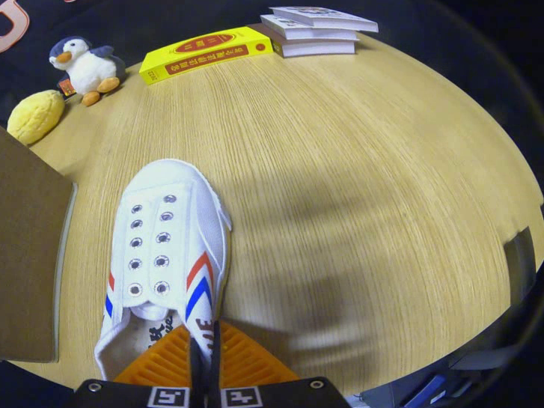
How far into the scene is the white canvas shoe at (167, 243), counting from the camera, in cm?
Maybe 15.1 centimeters.
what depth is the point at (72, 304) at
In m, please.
I'd estimate 0.165 meters.
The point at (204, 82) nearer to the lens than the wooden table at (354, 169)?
no
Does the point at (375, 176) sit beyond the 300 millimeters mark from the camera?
no
